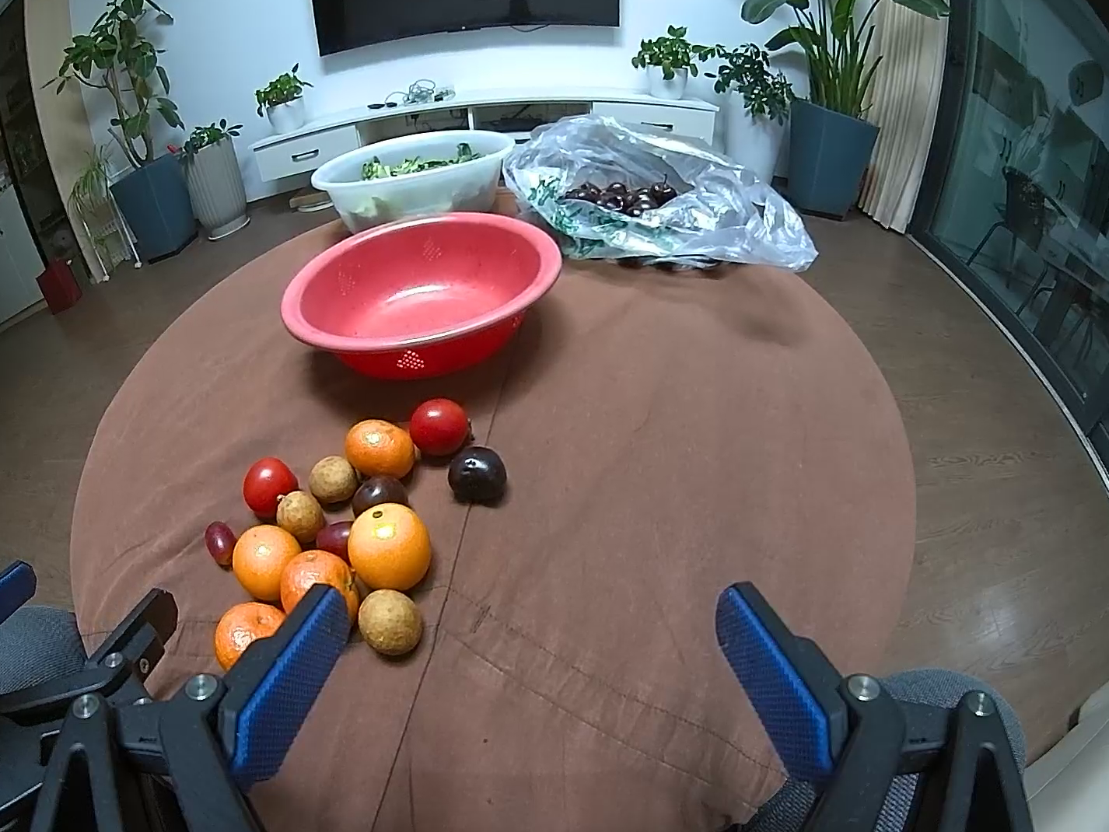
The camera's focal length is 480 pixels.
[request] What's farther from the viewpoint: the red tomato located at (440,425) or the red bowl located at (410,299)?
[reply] The red bowl
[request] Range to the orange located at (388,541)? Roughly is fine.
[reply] 19 centimetres
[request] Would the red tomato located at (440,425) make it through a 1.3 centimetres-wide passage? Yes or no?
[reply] No
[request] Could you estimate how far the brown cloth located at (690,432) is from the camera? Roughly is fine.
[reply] 27 centimetres
